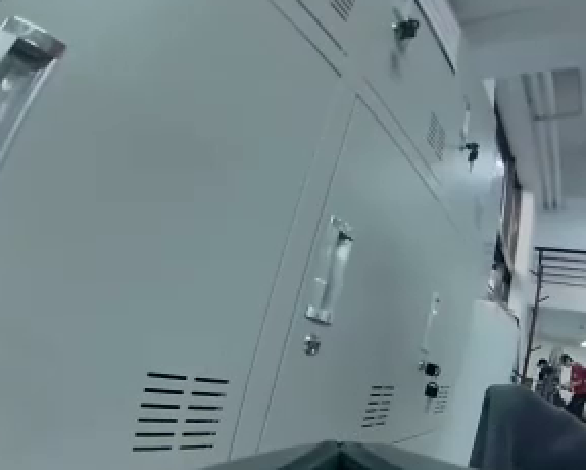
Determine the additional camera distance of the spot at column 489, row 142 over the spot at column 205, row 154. Around 21.1 inches
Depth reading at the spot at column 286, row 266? Around 10.7 inches
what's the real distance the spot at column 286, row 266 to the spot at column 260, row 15 Around 8.8 inches
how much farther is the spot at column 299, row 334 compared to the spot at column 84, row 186 Around 4.4 inches
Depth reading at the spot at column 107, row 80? Around 7.0 inches
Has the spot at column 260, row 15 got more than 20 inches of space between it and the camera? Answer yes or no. No
